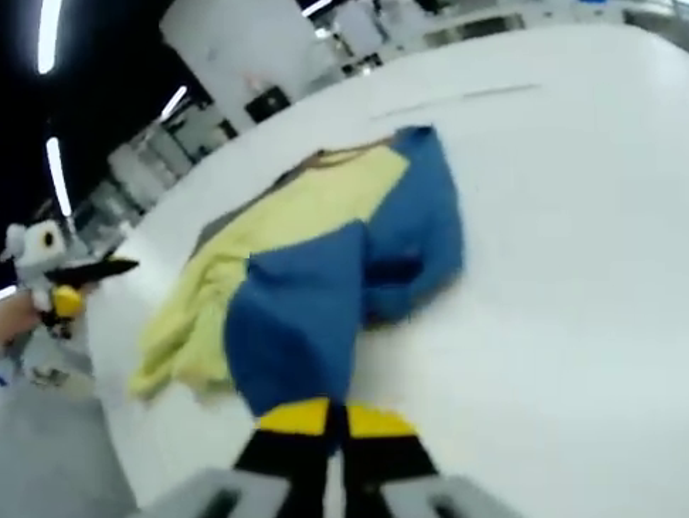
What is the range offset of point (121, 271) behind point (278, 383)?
Point (121, 271) is 0.196 m farther back.
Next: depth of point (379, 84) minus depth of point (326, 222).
Depth difference is 0.415 m.
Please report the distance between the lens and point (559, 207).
Estimated at 0.155 m.
